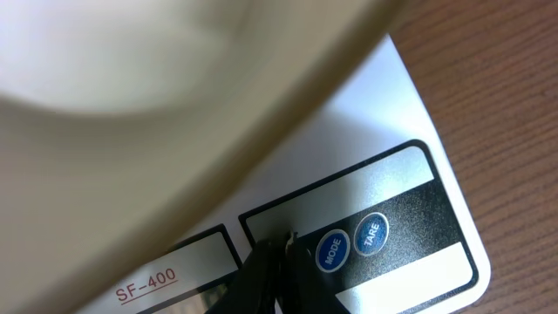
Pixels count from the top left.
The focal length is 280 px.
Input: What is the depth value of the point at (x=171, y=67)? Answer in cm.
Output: Its depth is about 9.4 centimetres.
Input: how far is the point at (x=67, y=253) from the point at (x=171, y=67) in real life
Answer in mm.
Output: I'd say 68 millimetres.
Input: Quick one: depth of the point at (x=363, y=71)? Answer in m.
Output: Its depth is about 0.096 metres.
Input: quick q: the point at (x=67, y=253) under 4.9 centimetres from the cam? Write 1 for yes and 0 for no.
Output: 0
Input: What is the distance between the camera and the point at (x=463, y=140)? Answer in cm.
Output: The depth is 11.3 centimetres.
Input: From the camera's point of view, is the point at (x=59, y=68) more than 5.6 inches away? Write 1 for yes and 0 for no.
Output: 0
